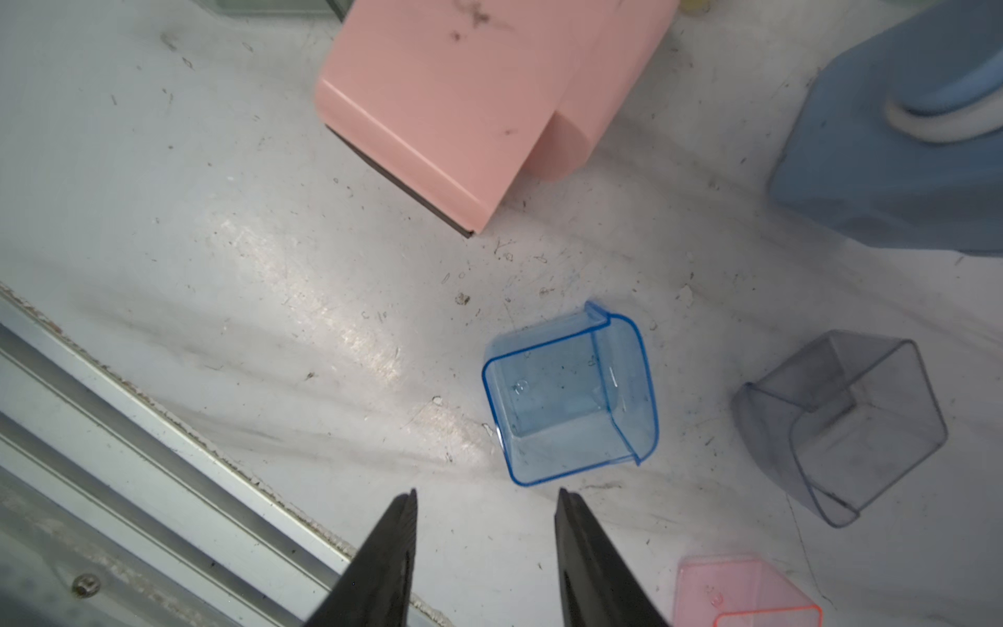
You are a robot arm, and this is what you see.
Side to side, the width of the blue tray located at x=570, y=396 is about 0.073 m.
In this photo, of the marble table located at x=272, y=282 and the smoky grey tray located at x=847, y=429, the more distant one is the smoky grey tray.
Between the blue pencil sharpener located at x=889, y=162 and the blue tray located at x=570, y=396, the lens is nearest to the blue pencil sharpener.
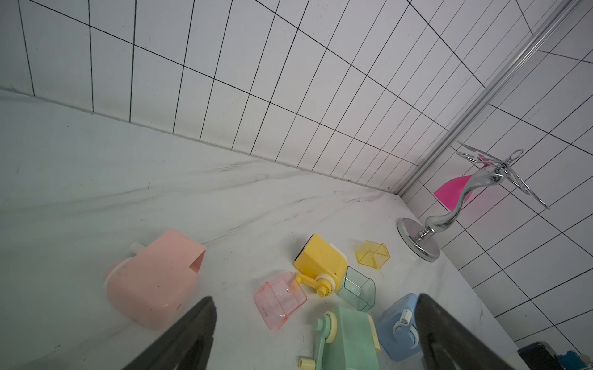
Side to side, the width of the pink tray located at x=279, y=299 is about 0.065 m.
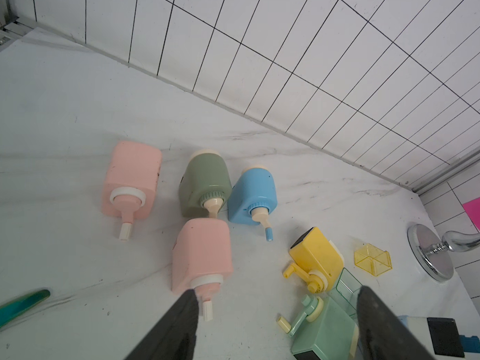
Side to side, the width of the yellow tray located at x=372, y=259 is about 0.053 m.
